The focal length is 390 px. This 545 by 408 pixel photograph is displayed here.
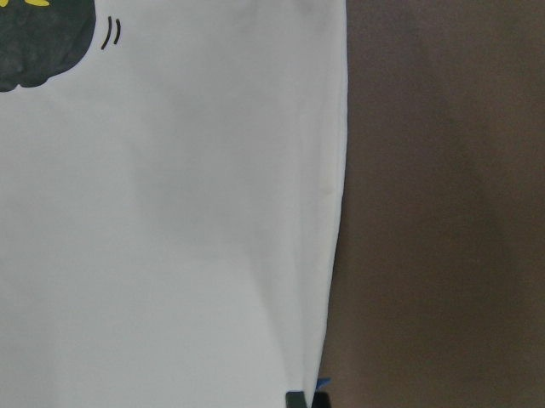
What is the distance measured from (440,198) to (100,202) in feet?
0.68

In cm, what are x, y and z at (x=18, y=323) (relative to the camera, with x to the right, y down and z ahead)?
(-17.4, 8.3, 26.8)

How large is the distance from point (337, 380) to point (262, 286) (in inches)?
2.60

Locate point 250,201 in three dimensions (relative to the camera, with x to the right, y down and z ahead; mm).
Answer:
(-14, -1, 235)

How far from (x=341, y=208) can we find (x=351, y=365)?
0.09 metres

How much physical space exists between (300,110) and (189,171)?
0.08m

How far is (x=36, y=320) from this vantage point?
0.869 ft

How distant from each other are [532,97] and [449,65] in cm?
4.5

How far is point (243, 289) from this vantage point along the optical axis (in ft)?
0.77

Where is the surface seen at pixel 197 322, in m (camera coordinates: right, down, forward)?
(-0.046, 0.073, 0.239)

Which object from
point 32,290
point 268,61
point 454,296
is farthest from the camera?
point 32,290

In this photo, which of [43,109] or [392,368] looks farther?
[43,109]

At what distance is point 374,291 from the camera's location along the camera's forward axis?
0.22 m

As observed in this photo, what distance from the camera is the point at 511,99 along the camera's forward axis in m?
0.20

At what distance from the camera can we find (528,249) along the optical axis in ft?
0.66

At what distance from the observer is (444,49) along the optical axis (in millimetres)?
214

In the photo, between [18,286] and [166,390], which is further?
[18,286]

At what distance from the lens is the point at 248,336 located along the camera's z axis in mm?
231

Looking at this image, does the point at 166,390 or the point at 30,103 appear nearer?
the point at 166,390

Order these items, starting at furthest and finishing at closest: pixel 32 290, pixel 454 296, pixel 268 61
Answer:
1. pixel 32 290
2. pixel 268 61
3. pixel 454 296

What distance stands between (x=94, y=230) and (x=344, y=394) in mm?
184

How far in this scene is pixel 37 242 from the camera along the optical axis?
0.876 feet

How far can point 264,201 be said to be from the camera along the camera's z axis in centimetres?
23.3
